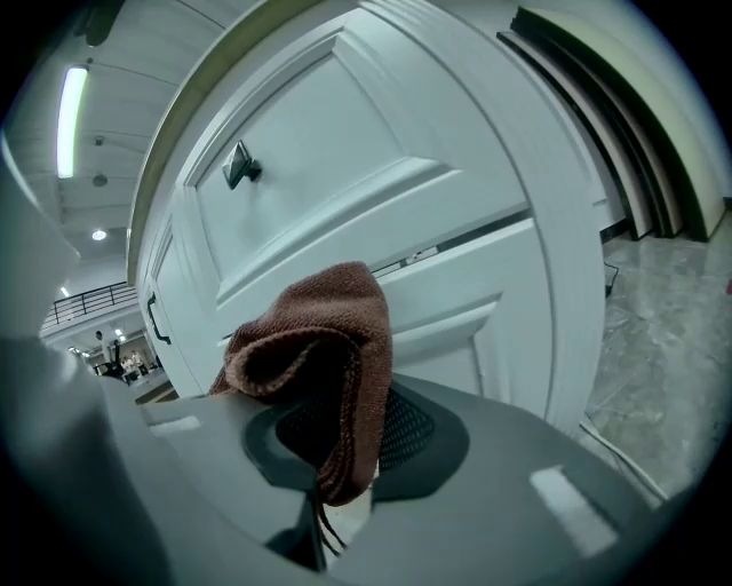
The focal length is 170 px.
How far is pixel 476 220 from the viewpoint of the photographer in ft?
0.246

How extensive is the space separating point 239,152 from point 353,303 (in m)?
0.136

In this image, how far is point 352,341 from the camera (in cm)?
8.1

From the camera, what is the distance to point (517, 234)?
69mm

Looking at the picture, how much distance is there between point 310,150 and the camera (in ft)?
0.308

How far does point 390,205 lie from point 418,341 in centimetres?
7.8

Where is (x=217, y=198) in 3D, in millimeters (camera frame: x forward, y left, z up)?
(126, 144, 87)

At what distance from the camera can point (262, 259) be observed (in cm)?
11.9

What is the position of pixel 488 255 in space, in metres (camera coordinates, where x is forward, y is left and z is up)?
(0.076, -0.062, 0.016)

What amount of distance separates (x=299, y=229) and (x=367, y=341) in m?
0.082

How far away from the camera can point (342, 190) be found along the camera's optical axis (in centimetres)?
9.4

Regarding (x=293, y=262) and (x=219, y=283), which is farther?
(x=219, y=283)

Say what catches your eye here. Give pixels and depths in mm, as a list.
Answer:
- cabinet [343, 171]: 92 mm
- cloth [315, 343]: 79 mm

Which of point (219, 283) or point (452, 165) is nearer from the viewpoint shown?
point (452, 165)

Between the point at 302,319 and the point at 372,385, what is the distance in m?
0.048

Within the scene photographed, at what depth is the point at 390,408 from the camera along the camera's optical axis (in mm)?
79

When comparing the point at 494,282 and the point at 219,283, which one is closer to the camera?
the point at 494,282

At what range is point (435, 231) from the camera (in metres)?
0.082
